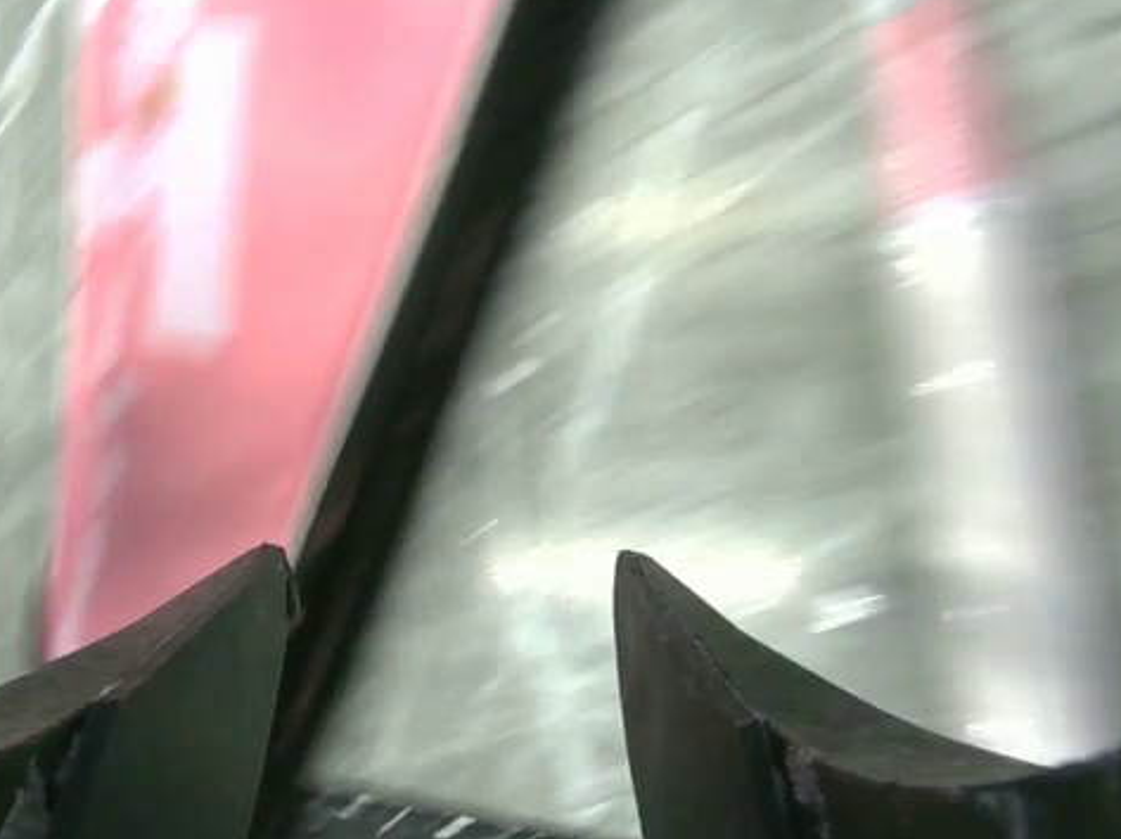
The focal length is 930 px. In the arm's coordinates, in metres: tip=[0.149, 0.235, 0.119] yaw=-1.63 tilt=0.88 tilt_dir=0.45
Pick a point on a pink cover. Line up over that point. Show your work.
Pink cover: at (283, 48)
Going straight down, the gripper lands at: (681, 477)
Offset right in the picture ~ -0.097 m
Offset up in the picture ~ 0.112 m
Picture right, in the arm's axes = (cos(yaw), sin(yaw)) = (cos(-1.63), sin(-1.63)) = (-0.059, -0.998)
Picture up, in the arm's axes = (-sin(yaw), cos(yaw)) = (0.998, -0.059)
Move = offset right * picture right + offset up * picture up = -0.097 * (-0.059, -0.998) + 0.112 * (0.998, -0.059) = (0.117, 0.090) m
New position = tip + move = (0.149, 0.235) + (0.117, 0.090) = (0.266, 0.325) m
Distance to move = sqrt(0.117**2 + 0.090**2) = 0.148 m
Lined up to begin with (within 0.02 m)? 0.148 >= 0.02, so no
